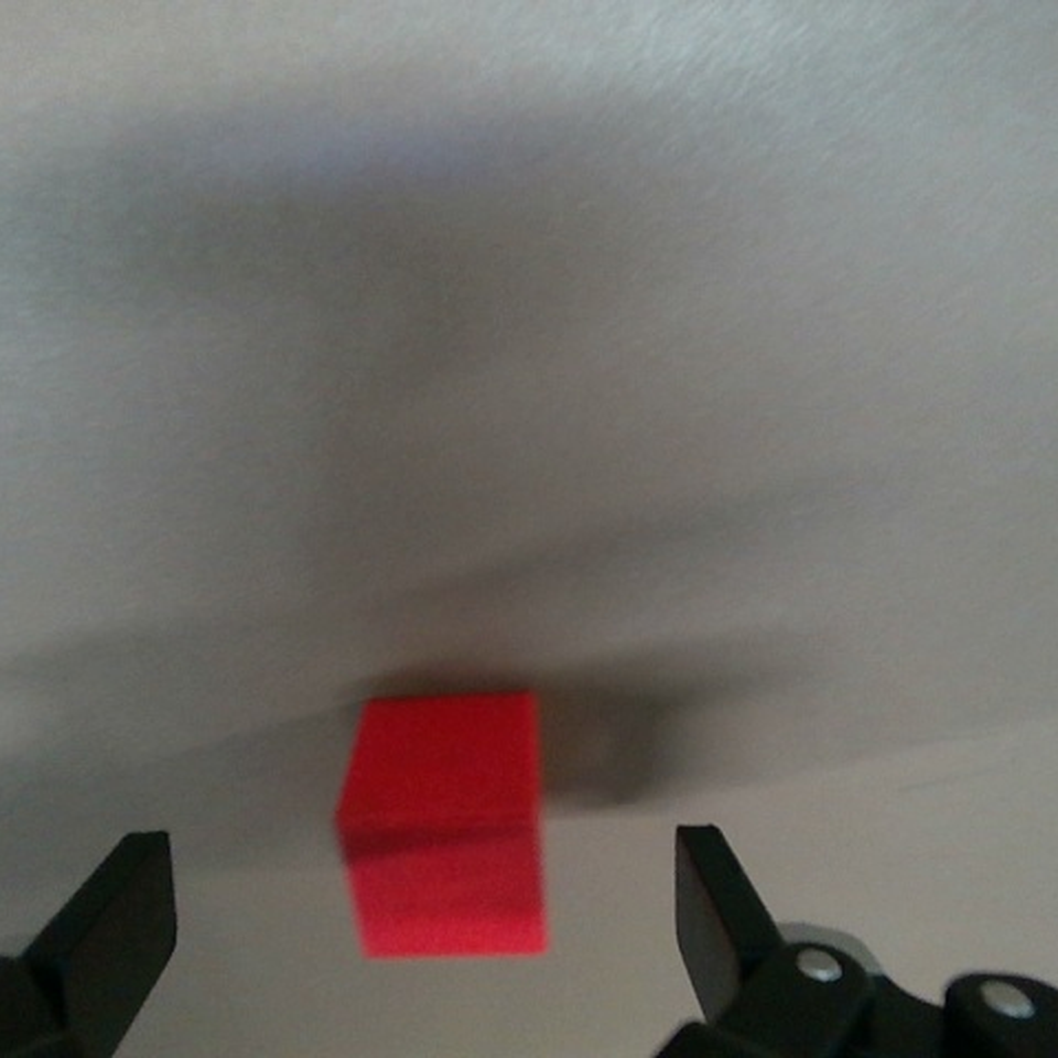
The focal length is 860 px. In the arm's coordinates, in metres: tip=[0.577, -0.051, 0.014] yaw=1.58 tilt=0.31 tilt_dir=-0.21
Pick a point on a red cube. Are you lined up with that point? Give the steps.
Red cube: pixel (439, 805)
Spot straight below the gripper: (425, 842)
Offset right in the image ≈ 0.004 m
Offset up in the image ≈ 0.016 m
Image right, in the arm's axes = (cos(yaw), sin(yaw)) = (cos(1.58), sin(1.58)) = (-0.009, 1.000)
Image up, in the arm's axes = (-sin(yaw), cos(yaw)) = (-1.000, -0.009)
Move = offset right * image right + offset up * image up = 0.004 * (-0.009, 1.000) + 0.016 * (-1.000, -0.009) = (-0.016, 0.004) m
New position = tip + move = (0.577, -0.051) + (-0.016, 0.004) = (0.561, -0.047) m
Length of the move = sqrt((-0.016)^2 + 0.004^2) = 0.016 m
Lined up (within 0.02 m)? 0.016 < 0.02, so yes
